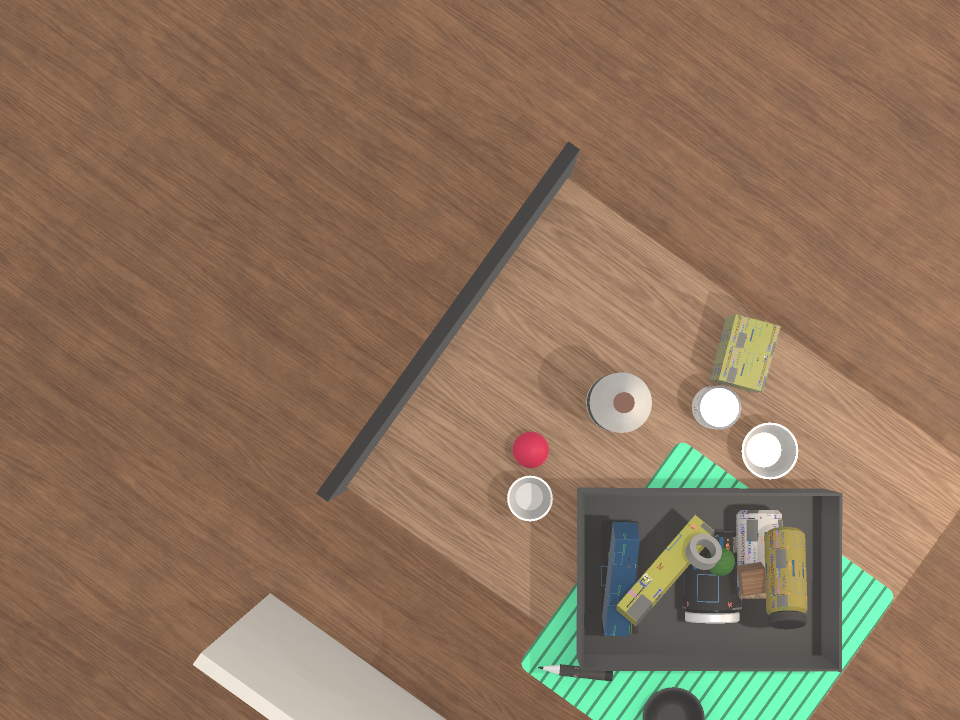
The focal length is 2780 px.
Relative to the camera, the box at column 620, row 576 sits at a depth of 13.5 ft.
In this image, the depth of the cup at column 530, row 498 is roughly 14.0 ft.
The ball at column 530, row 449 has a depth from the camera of 13.9 ft.
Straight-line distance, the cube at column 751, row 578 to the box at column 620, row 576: 0.6 ft.
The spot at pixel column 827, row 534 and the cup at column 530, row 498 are 1.5 ft apart.
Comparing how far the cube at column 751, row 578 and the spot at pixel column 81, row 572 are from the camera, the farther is the spot at pixel column 81, row 572.
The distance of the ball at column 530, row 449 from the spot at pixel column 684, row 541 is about 0.9 ft.
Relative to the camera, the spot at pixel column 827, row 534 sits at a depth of 13.8 ft.
